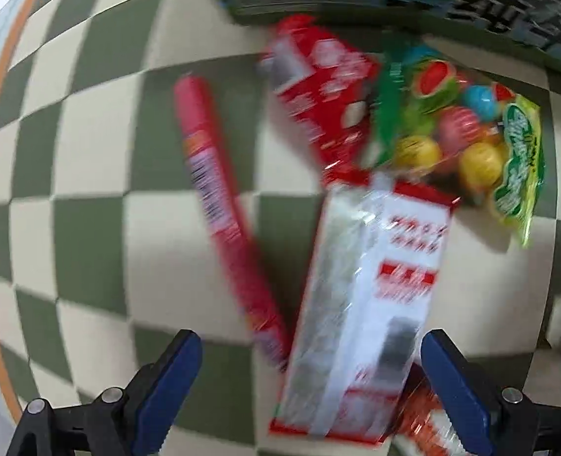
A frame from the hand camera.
distance camera the red stick seen at column 223, row 218
Give it in centimetres. Tell me briefly.
Looks like 13.1 centimeters.

distance camera the white-and-red box seen at column 357, row 307
Give it in centimetres. Tell me briefly.
Looks like 11.8 centimeters.

distance camera point column 320, row 393
Give it in centimetres. Tell me briefly.
Looks like 12.1 centimeters.

distance camera point column 231, row 305
Give it in centimetres. Tell me briefly.
Looks like 14.2 centimeters.

distance camera point column 146, row 49
Give it in centimetres. Tell me briefly.
Looks like 14.9 centimeters.

distance camera point column 489, row 320
Give it in centimetres. Tell me briefly.
Looks like 11.6 centimeters.

depth from camera for point column 453, row 69
Give it in centimetres. Tell me briefly.
The depth is 9.7 centimeters.

